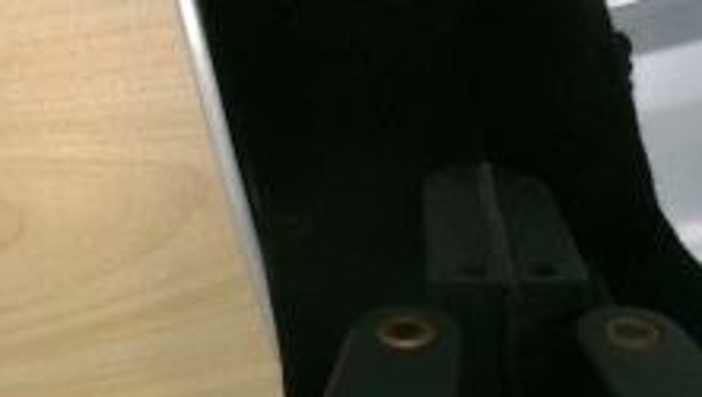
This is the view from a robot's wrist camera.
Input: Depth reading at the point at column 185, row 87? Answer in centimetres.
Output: 18.0 cm
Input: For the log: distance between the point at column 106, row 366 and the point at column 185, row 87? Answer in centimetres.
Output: 7.7 cm
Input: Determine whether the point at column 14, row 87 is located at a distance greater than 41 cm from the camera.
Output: No
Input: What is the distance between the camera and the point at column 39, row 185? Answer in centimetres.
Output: 18.5 cm
